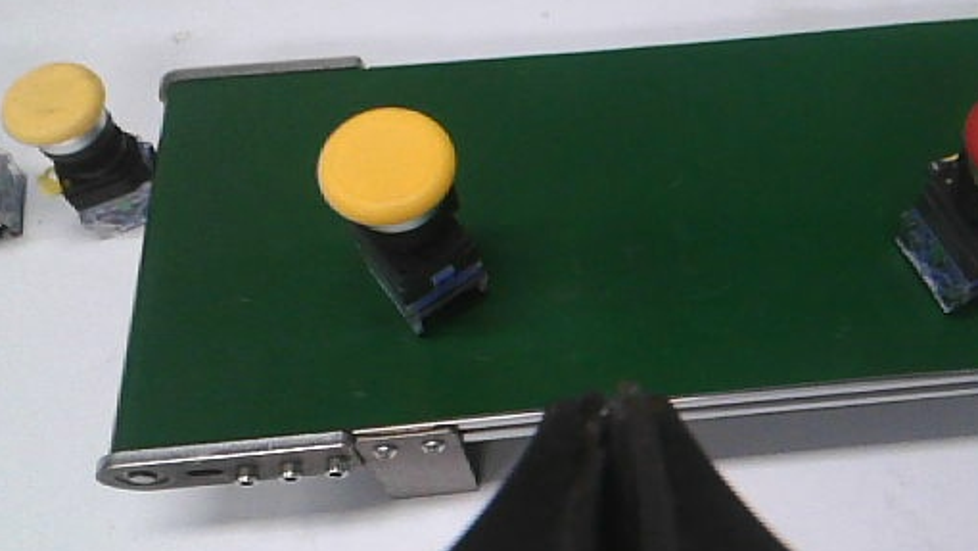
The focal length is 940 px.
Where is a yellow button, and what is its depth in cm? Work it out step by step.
Pixel: (386, 166)
Opposite edges: (317, 167), (453, 167)
Apparent span = 453 - 317 = 136 px
Real span: about 3.8 cm
Distance from the camera = focal length * real span / apparent span = 940 * 3.8 / 136 = 26.3 cm
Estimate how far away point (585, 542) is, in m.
0.084
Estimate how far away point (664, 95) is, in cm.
36.7
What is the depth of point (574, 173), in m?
0.350
